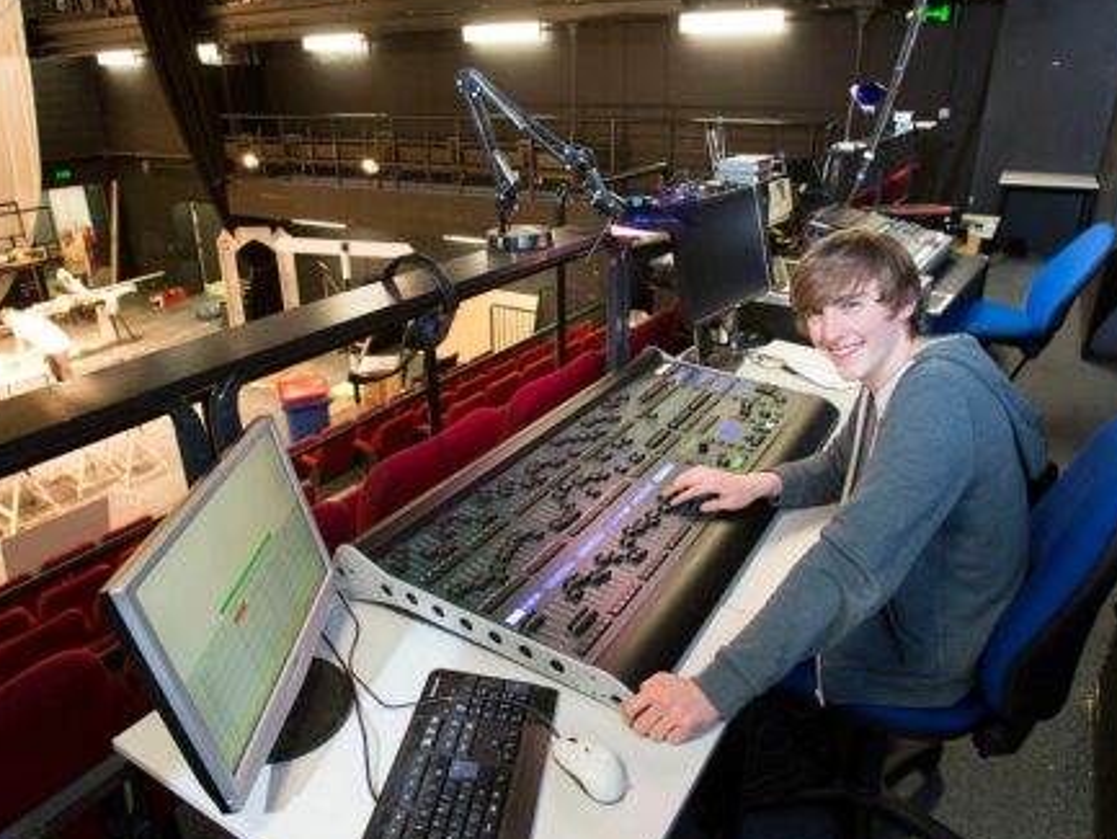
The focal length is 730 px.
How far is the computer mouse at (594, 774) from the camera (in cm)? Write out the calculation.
Opposite edges: (556, 734), (622, 800)
Real size ≈ 12.0 cm
Size in the image = √((622 − 556)² + (800 − 734)²) = 93 px
Depth = focal length × real size / size in the image = 730 × 12.0 / 93 = 94.2 cm
